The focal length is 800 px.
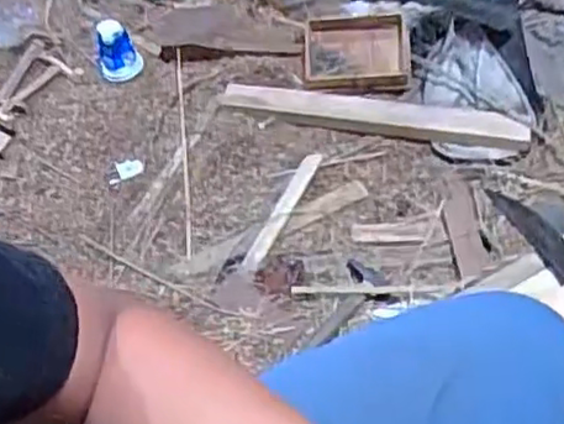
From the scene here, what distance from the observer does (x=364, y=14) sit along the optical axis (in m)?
1.273

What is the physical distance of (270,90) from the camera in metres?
1.233

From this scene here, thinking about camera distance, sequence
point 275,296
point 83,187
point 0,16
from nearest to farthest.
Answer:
point 275,296, point 83,187, point 0,16

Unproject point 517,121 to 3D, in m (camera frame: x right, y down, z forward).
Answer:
(0.342, -0.131, 1.175)

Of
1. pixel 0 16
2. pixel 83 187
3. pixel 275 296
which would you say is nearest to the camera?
pixel 275 296

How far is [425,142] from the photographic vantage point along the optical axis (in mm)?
1187

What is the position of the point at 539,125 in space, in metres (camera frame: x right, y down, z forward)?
(0.374, -0.125, 1.176)

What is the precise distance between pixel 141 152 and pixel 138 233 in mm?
129

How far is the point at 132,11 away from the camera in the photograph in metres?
1.330

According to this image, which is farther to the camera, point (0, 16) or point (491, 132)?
point (0, 16)

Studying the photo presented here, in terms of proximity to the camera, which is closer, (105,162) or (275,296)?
(275,296)

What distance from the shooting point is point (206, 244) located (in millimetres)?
1121

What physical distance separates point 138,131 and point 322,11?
0.367m

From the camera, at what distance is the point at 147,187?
1.168 m

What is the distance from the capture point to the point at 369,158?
1191 mm

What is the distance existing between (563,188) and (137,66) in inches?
26.31

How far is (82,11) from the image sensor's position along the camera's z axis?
1335mm

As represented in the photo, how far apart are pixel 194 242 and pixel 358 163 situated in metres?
0.273

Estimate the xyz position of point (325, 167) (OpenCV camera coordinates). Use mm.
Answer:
(64, -66, 1185)

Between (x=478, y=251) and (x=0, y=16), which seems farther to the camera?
(x=0, y=16)

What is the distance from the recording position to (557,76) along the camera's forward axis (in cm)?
127.6

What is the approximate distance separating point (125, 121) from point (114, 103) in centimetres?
5.3

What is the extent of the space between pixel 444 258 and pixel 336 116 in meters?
0.282
